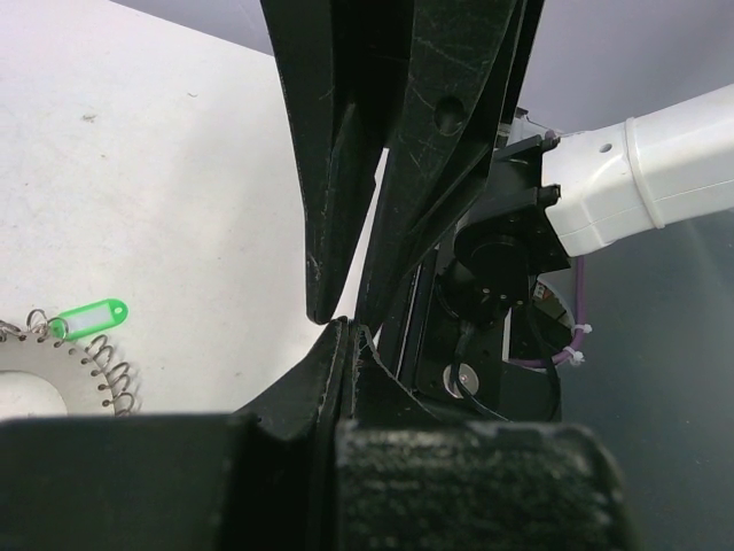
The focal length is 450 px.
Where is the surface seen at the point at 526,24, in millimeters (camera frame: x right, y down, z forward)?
(49, -77, 134)

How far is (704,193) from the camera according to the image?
0.23 m

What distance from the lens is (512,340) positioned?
396 millimetres

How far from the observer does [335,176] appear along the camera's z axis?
0.13 m

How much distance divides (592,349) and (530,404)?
9.5cm

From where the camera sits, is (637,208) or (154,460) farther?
(637,208)

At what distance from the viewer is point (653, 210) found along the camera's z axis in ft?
0.80

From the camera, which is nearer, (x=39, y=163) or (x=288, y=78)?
(x=288, y=78)

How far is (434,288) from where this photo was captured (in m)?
0.39

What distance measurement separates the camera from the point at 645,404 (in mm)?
390

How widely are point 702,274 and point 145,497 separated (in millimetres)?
605

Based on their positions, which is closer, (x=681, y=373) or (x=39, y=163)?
(x=39, y=163)

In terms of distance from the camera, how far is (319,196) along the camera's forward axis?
0.14 m

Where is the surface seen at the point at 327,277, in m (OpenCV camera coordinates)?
(-0.012, -0.001, 0.150)

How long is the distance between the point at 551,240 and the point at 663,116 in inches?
3.38

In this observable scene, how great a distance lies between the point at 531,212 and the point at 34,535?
266mm

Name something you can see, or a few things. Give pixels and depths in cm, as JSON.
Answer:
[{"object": "glossy green key tag", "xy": [92, 311], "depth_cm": 32.5}]

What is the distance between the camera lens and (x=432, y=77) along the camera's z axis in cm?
10.5
